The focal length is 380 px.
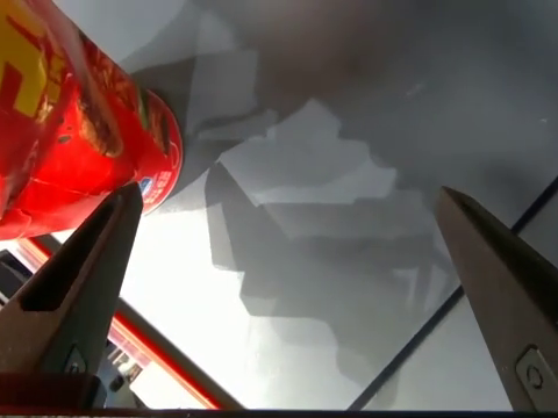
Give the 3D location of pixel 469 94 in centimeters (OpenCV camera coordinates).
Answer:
(9.1, -5.5, 18.6)

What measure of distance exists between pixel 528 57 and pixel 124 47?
0.197 m

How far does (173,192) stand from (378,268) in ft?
0.344

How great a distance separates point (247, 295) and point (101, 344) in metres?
0.096

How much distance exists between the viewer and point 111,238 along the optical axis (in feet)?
0.318

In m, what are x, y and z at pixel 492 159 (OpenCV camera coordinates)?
(0.102, -0.024, 0.186)

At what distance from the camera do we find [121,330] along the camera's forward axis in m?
0.182

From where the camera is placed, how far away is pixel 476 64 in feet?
0.610

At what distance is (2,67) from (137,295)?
0.132 metres

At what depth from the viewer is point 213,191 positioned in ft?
0.597

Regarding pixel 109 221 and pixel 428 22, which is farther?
pixel 428 22

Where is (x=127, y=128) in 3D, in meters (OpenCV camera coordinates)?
(-0.049, -0.026, 0.122)

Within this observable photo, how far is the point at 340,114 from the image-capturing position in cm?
18.4

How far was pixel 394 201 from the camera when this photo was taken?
0.184 metres

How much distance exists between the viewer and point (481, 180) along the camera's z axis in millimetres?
185

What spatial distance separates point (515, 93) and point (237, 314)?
17.1 centimetres

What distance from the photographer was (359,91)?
184 mm

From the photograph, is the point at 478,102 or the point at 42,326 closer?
the point at 42,326

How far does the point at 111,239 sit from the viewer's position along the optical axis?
0.318ft

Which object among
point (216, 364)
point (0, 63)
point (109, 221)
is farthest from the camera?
point (216, 364)

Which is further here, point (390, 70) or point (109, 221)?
point (390, 70)

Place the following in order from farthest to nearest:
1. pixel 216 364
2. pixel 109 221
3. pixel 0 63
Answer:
pixel 216 364 > pixel 109 221 > pixel 0 63
